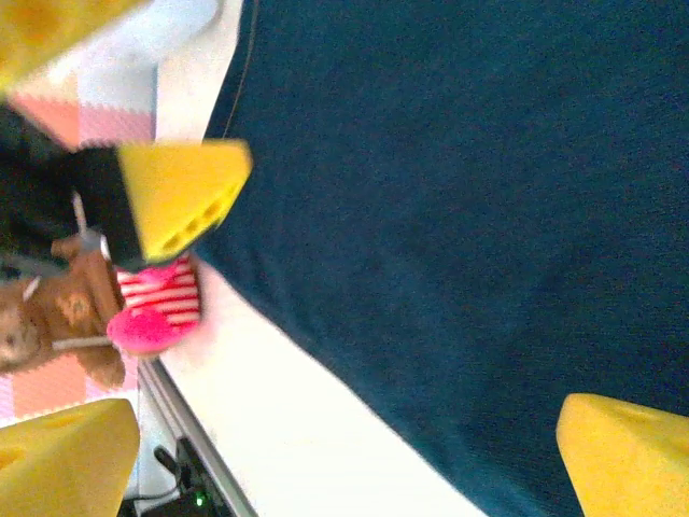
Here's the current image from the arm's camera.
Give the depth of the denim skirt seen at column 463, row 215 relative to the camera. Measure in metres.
approximately 0.171 meters
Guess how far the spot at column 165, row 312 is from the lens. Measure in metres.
approximately 0.388 meters
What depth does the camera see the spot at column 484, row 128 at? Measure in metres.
approximately 0.160 meters
